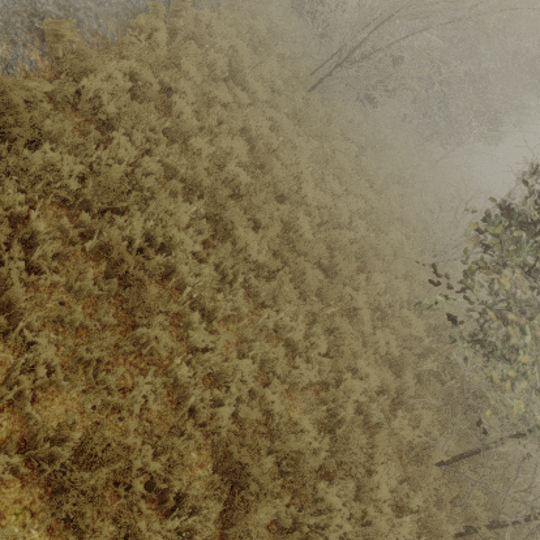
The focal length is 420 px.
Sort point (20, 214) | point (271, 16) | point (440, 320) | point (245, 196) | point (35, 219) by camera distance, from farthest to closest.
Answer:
point (271, 16) → point (440, 320) → point (245, 196) → point (35, 219) → point (20, 214)

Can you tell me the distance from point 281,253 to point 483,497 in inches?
237

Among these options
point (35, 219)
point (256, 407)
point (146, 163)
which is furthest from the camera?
point (146, 163)

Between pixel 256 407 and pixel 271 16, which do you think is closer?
pixel 256 407

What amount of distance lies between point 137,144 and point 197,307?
2.60 metres

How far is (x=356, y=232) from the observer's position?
11.2m

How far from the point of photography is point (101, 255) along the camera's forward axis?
528cm

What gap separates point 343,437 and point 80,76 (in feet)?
21.0

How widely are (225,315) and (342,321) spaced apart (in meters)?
2.49

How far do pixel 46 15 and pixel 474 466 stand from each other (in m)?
11.1

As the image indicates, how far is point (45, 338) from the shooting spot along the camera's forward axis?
3982 millimetres

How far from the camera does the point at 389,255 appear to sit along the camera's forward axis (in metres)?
11.7

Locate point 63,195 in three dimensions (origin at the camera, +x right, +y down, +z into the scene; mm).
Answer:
(-2357, -894, 4921)

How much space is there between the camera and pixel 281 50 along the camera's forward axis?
13.9 metres

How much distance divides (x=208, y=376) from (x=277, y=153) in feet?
19.0

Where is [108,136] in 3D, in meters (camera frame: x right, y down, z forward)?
(-2.36, -2.00, 6.15)

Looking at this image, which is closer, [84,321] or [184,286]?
[84,321]

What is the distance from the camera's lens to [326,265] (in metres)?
8.52

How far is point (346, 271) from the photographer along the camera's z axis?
8627mm

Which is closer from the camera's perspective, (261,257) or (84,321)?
(84,321)

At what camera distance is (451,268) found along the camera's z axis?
52.1 feet

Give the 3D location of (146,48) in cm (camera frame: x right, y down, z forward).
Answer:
(-222, -401, 725)

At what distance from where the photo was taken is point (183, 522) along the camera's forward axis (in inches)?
171
